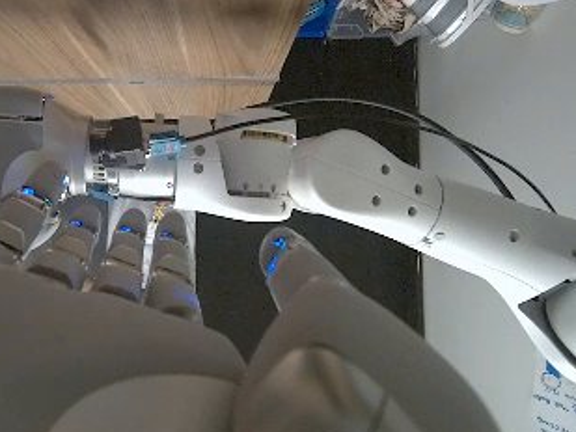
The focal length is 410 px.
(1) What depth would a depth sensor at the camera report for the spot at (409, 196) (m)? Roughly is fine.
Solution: 0.4 m.
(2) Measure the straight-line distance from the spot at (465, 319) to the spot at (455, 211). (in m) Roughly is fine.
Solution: 1.4 m.
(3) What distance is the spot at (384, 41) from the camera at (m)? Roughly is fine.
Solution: 1.9 m.
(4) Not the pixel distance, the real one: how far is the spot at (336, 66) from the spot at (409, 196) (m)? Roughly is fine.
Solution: 1.6 m.
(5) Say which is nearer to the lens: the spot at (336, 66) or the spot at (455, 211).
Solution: The spot at (455, 211).
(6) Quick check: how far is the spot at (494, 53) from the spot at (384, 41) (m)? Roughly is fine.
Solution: 0.5 m.
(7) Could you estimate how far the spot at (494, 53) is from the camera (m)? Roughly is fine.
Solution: 1.5 m.
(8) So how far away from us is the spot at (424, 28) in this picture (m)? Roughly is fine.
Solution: 1.6 m.
